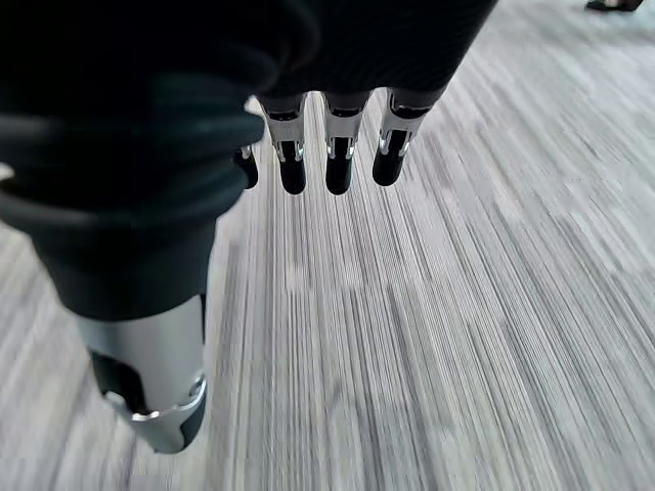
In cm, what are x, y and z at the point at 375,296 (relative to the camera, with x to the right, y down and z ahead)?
(10.7, 6.0, 54.8)

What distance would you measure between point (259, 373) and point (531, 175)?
2.342ft

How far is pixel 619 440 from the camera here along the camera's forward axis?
17.35 inches

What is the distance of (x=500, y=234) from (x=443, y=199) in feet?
0.425

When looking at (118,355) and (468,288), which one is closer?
(118,355)

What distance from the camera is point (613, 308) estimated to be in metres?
0.547

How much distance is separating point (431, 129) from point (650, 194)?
49.2 cm

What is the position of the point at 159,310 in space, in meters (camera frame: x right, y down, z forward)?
(-0.028, 0.009, 0.059)

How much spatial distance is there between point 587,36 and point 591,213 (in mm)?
894

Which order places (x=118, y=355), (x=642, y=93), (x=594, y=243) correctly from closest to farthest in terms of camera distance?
(x=118, y=355) → (x=594, y=243) → (x=642, y=93)

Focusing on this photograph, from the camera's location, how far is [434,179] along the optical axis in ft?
2.351

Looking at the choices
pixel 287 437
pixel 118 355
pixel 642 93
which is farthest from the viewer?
pixel 642 93

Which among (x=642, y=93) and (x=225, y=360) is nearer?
(x=225, y=360)

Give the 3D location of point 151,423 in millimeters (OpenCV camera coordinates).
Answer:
(-33, 34, 68)

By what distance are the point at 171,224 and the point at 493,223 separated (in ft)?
2.318

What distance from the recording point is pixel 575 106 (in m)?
0.871

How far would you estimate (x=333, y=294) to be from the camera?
55.1 centimetres

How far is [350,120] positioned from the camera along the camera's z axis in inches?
5.31

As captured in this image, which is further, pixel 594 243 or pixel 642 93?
pixel 642 93

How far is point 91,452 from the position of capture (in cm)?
43.5

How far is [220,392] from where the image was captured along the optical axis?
46.4 centimetres

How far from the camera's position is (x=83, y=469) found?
1.389 ft

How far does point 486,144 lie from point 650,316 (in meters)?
0.471
